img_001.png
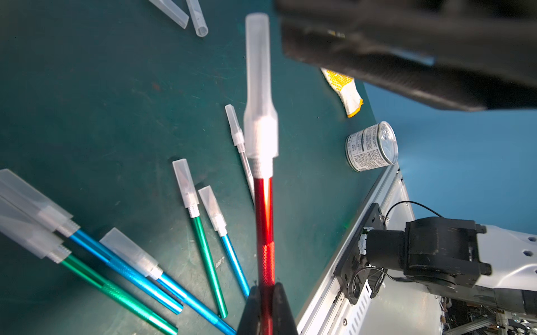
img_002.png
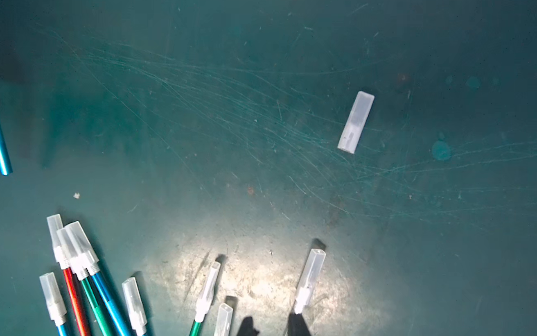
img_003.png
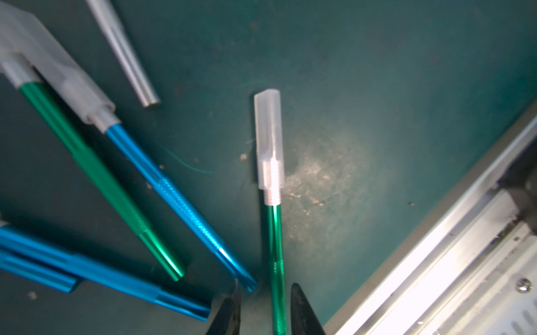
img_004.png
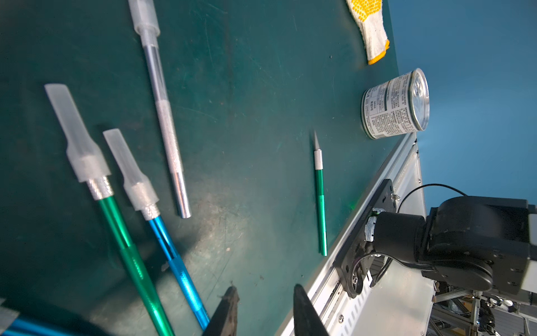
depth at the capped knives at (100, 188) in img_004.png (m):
0.09
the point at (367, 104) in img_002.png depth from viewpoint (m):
0.20
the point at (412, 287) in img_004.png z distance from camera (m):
0.46
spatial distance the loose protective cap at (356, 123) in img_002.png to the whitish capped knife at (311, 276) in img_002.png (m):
0.11
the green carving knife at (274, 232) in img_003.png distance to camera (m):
0.09
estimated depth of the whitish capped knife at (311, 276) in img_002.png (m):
0.21
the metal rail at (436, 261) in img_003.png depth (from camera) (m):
0.12
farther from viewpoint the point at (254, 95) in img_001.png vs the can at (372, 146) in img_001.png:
can at (372, 146) in img_001.png
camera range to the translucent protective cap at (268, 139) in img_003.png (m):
0.09
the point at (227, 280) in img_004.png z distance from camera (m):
0.14
